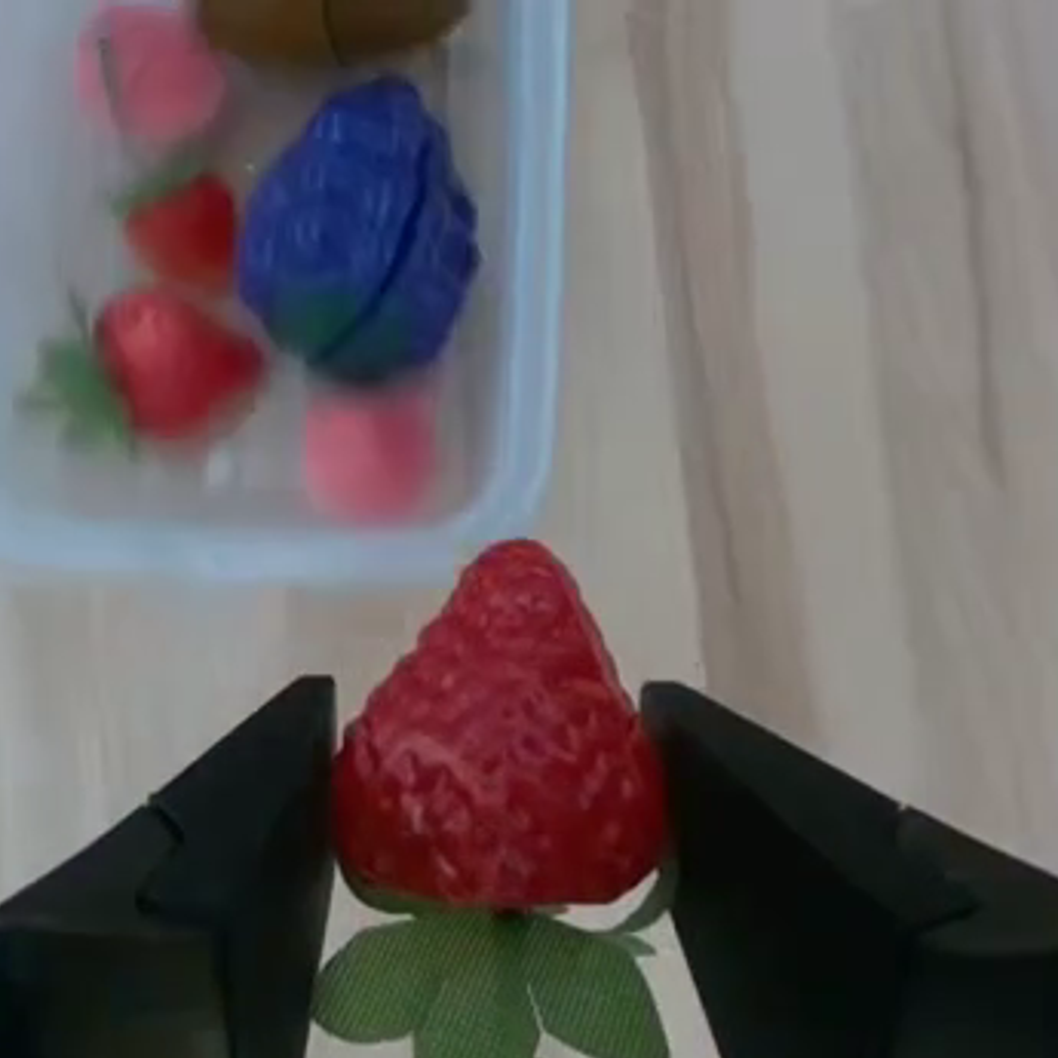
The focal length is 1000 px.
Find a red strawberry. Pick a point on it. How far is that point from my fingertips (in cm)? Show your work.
Where the fingertips would meet: pixel (505, 734), depth ≈ 11.0 cm
Red strawberry: pixel (498, 786), depth ≈ 8.5 cm
Ahead = object depth - fingertip depth = 8.5 - 11.0 = -2.5 cm
Right of the fingertips ≈ -0.3 cm
Down from the fingertips ≈ 0.0 cm
Straight-line distance = √(ahead² + right² + down²) = √((-2.5)² + (-0.3)² + 0.0²) = 2.5 cm
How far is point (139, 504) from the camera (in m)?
0.23
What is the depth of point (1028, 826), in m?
0.22
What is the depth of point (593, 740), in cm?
8.8
